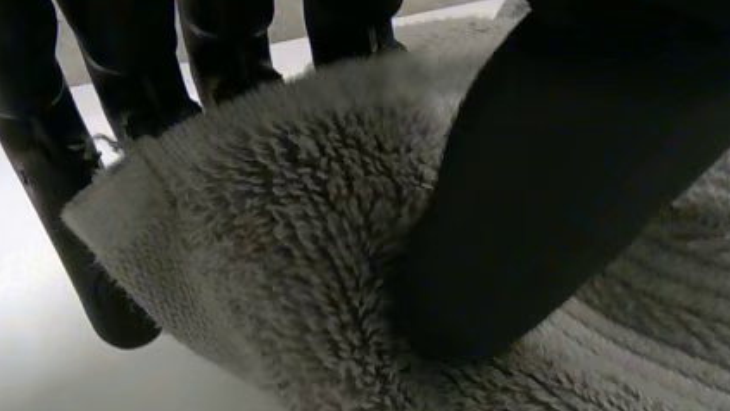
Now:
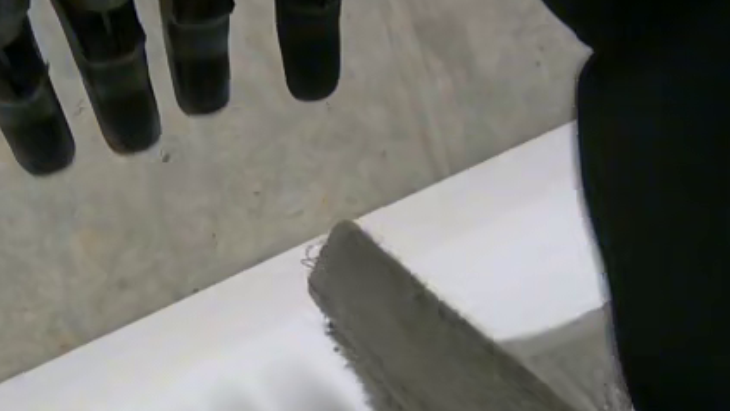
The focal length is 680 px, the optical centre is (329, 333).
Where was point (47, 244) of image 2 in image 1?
out of view
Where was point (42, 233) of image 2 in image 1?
out of view
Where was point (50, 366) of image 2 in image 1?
out of view
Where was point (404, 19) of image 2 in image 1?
out of view
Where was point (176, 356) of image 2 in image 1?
out of view
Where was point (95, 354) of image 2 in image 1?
out of view
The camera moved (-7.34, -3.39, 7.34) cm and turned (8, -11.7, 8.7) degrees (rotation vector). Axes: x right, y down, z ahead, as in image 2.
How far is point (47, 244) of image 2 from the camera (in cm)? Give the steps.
Match in image 1: out of view, so can't triangulate
Depth by eye ≈ 48.2 cm
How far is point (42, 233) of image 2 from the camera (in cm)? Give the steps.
Match in image 1: out of view, so can't triangulate
Depth by eye ≈ 48.0 cm
